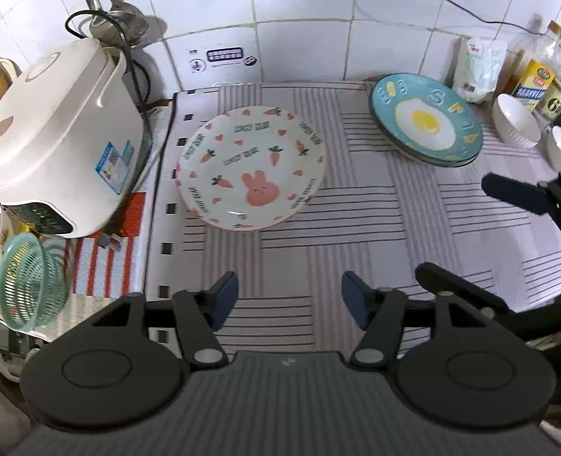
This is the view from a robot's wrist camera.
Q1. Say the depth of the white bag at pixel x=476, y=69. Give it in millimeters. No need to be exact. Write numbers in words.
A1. three hundred thirty-six millimetres

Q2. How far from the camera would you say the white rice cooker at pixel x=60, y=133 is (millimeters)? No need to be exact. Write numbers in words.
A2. two hundred four millimetres

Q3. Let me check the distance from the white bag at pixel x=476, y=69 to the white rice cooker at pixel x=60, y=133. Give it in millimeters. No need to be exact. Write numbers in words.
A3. six hundred twenty-eight millimetres

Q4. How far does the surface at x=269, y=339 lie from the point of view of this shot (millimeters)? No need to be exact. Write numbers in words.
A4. two hundred ninety millimetres

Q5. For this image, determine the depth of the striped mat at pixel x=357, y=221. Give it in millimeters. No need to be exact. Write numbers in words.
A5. three hundred thirty-six millimetres

